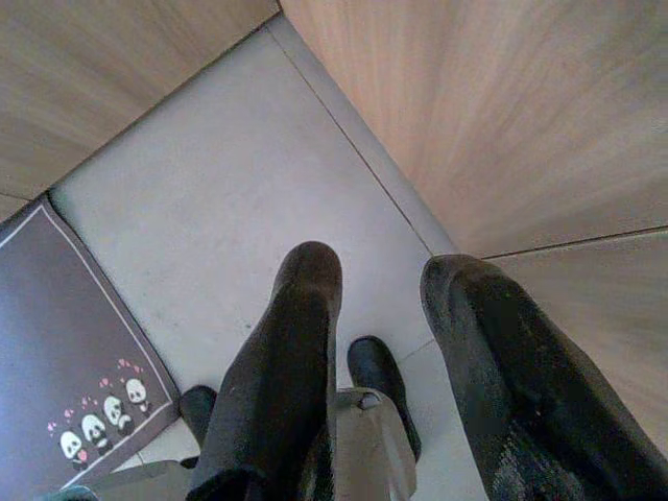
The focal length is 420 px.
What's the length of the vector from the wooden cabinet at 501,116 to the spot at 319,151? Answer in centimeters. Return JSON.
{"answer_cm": 48}

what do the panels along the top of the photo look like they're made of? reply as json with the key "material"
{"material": "wood"}

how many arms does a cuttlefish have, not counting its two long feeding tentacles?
eight arms

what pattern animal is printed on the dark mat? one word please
pandas

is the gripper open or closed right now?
it's open

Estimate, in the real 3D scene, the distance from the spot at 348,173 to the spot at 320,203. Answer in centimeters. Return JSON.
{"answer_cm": 6}

